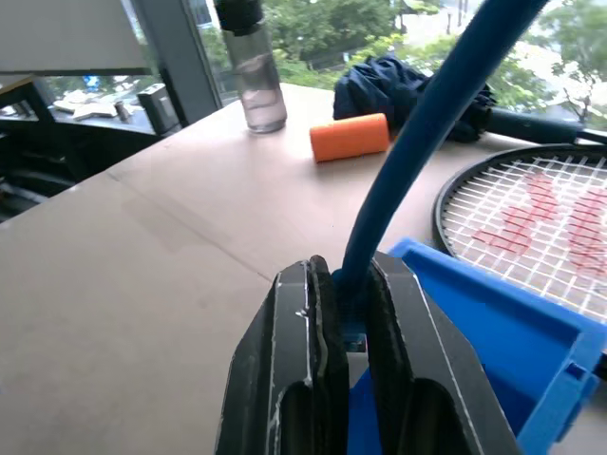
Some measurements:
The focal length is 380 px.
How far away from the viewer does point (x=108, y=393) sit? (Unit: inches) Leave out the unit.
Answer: 11.9
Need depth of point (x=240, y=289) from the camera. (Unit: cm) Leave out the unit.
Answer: 36.4
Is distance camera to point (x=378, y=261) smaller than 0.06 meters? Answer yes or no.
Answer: no
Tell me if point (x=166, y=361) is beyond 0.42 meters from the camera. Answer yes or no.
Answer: no
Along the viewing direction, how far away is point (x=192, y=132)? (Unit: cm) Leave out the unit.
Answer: 67.0
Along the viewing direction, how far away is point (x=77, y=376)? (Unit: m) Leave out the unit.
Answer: 0.321
